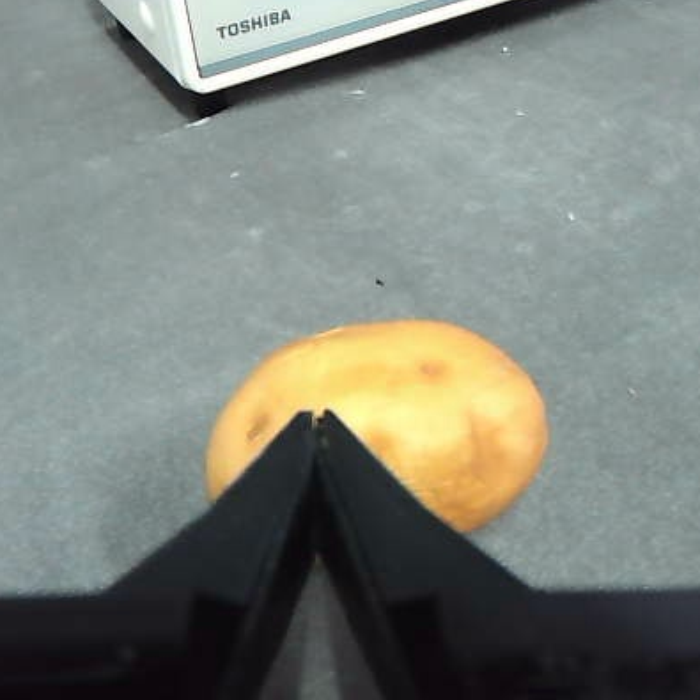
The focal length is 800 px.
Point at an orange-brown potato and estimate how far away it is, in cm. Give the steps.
Location: (433, 397)
Opposite edges: (232, 396), (547, 439)
Span in the image = √((547 − 232)² + (439 − 396)²) = 318 px
True span ≈ 8.4 cm
Distance from the camera = focal length × true span / span in the image = 800 × 8.4 / 318 = 21.1 cm
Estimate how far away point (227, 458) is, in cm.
19.9
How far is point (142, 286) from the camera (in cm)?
33.9
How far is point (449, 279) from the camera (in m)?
0.324
